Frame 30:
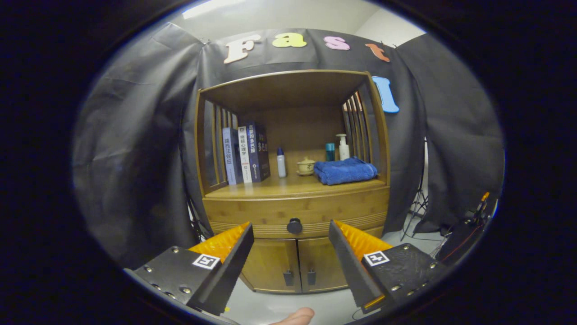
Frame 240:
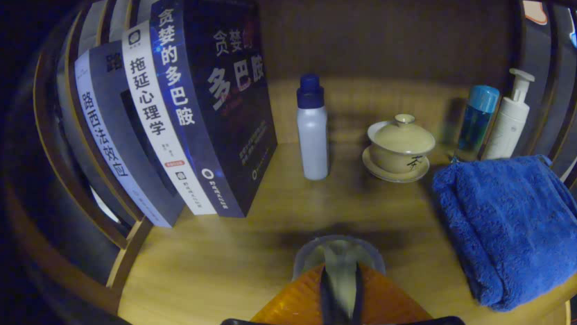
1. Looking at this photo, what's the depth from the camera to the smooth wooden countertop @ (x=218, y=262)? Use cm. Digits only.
18.8
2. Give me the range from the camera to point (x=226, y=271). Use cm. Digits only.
18.0
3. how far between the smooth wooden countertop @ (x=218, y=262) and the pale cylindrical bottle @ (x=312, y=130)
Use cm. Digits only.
17.5
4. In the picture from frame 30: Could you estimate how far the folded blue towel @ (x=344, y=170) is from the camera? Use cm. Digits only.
40.6
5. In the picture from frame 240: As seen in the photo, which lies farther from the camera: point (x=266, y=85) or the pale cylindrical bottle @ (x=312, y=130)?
point (x=266, y=85)
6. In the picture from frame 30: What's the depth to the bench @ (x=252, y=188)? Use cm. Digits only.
45.9
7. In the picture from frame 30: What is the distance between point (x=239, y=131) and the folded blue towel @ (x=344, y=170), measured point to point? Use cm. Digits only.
41.9
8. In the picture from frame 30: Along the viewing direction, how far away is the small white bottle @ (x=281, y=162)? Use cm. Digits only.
61.2
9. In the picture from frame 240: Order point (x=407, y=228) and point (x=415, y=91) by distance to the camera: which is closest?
point (x=407, y=228)
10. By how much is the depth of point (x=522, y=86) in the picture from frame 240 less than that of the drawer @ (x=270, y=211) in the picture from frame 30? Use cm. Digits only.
20.3
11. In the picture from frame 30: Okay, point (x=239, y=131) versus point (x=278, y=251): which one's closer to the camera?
point (x=278, y=251)
